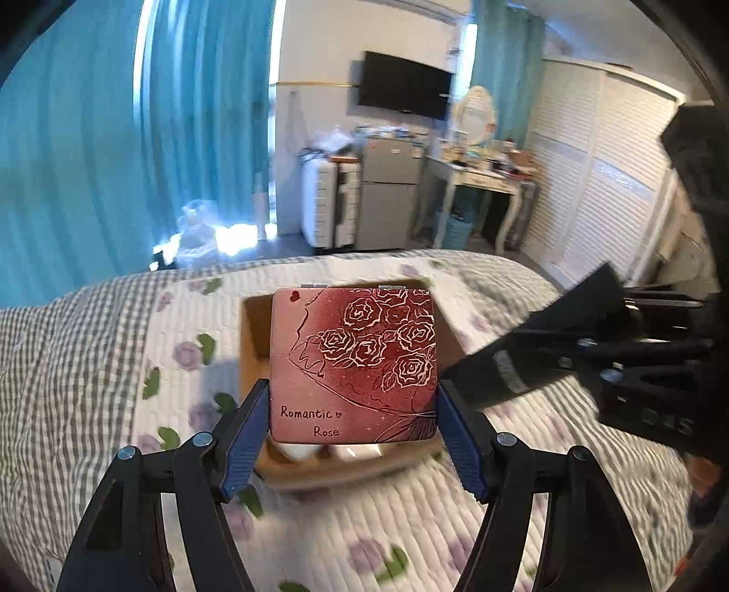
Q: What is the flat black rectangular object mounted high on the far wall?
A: It is a television.
Q: What depth would a depth sensor at the camera report for point (330, 76)?
A: 138 cm.
Q: Estimate the camera's range to point (338, 98).
A: 150 cm.
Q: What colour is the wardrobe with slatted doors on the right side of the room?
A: The wardrobe is white.
Q: Estimate how far from the lens the square red case at pixel (353, 359) is.
A: 11 cm.
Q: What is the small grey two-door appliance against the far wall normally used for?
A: It is a refrigerator, normally used for keeping food and drinks cold.
